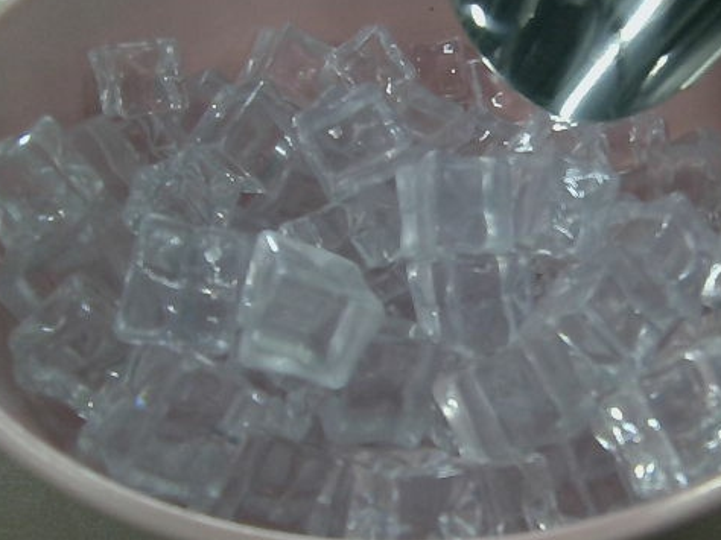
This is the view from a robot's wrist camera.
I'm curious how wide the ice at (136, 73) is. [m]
0.020 metres
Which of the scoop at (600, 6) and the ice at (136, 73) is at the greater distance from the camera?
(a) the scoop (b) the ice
(b)
